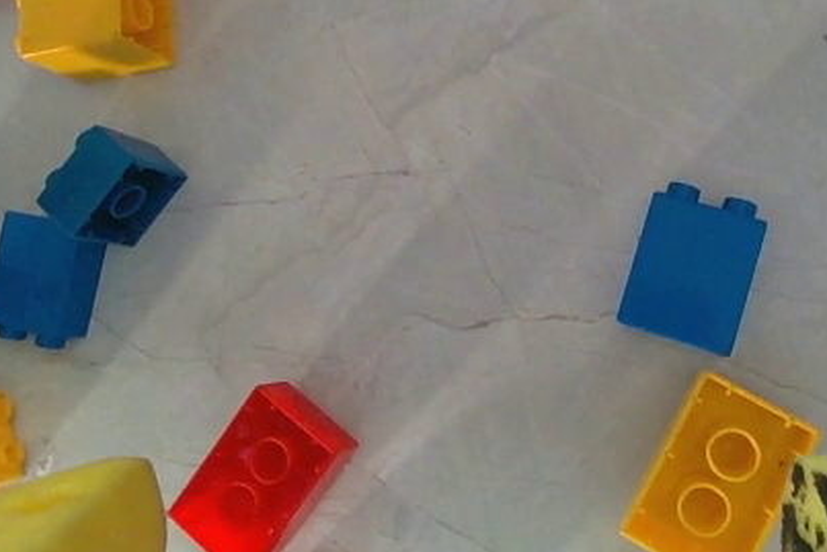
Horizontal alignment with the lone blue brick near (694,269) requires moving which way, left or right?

right

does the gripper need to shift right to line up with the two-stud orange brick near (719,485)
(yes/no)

yes

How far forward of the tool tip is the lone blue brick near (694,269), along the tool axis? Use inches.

4.8 inches

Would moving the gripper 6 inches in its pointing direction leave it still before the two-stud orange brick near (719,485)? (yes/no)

no

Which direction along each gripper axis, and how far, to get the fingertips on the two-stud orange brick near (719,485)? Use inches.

2.6 inches to the right, then 3.3 inches down, then 3.3 inches forward

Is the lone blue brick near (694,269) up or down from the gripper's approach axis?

down

